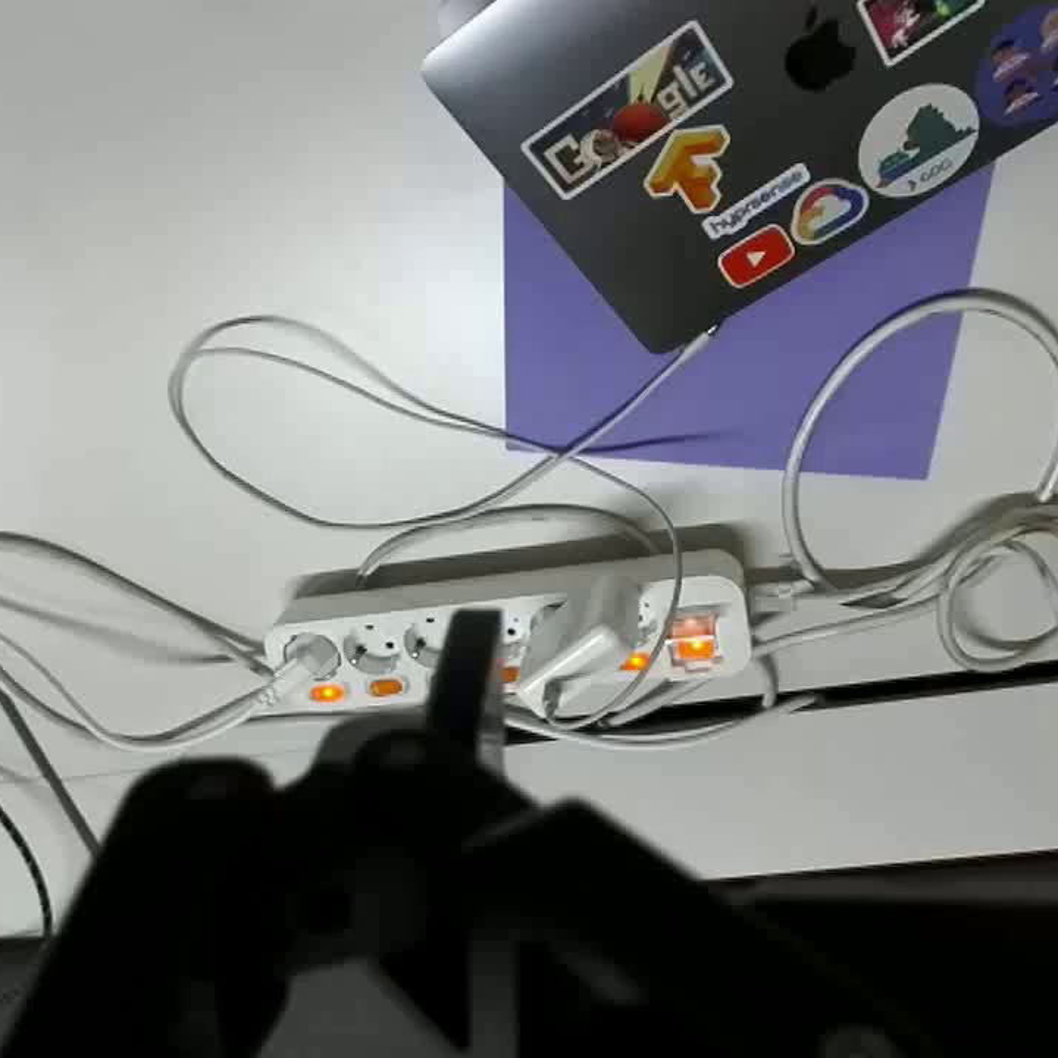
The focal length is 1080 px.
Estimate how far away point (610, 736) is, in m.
0.767
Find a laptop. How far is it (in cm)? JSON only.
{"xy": [717, 134], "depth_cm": 51.5}
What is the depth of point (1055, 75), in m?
0.514
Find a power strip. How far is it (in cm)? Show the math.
Position in the image: (385, 626)
Opposite edges: (500, 575), (513, 684)
Size in pixels = sqrt((513 - 500)^2 + (684 - 575)^2) = 110 px
Actual size: about 7.0 cm
Depth = focal length * actual size / size in pixels = 1080 * 7.0 / 110 = 68.7 cm
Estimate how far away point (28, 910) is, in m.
0.925
